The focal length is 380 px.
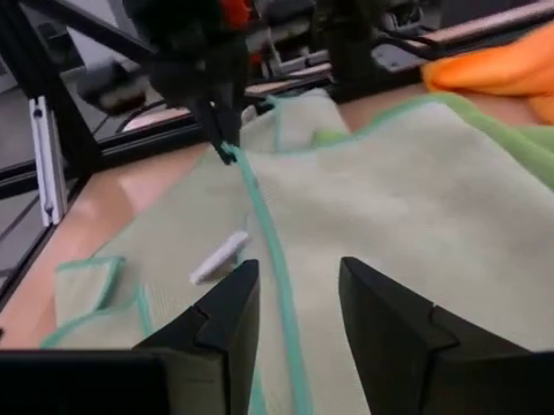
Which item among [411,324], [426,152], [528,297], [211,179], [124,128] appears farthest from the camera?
[124,128]

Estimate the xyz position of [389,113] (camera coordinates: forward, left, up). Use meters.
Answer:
(0.303, -0.090, 0.075)

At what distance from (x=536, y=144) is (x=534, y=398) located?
0.243 meters

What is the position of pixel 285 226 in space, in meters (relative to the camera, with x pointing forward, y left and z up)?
(0.244, -0.005, -0.012)

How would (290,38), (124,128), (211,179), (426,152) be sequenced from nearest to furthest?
(426,152) < (290,38) < (211,179) < (124,128)

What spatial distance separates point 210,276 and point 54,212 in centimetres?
24.9

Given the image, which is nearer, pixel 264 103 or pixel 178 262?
pixel 178 262

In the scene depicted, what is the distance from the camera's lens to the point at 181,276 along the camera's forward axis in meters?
0.257

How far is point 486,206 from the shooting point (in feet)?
0.706

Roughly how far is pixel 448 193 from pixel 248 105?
0.282 meters

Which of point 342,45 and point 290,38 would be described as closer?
point 290,38

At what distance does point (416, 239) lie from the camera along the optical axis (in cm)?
21.7

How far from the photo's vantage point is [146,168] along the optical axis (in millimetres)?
445

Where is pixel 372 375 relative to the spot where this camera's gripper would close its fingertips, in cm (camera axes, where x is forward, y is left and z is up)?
(-2.7, -1.5, -1.8)

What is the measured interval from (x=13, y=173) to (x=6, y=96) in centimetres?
604.6

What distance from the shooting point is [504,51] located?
37.1cm

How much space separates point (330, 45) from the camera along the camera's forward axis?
17.17 inches

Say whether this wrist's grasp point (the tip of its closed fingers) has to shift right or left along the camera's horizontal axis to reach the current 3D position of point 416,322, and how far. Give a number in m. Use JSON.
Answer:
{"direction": "right", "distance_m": 0.019}

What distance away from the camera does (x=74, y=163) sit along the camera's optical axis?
461 mm

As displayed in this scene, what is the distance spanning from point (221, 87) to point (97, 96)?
0.097m

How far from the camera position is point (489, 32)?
473 millimetres

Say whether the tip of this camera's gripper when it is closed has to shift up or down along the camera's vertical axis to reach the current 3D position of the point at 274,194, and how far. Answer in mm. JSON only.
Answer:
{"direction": "up", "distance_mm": 28}

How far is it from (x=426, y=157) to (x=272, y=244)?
0.120 m

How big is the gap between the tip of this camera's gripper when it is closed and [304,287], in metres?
0.099

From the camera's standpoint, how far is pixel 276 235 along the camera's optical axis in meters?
0.242

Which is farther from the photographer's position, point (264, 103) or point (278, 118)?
point (264, 103)

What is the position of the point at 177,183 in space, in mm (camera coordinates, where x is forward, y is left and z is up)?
(380, 103, 24)
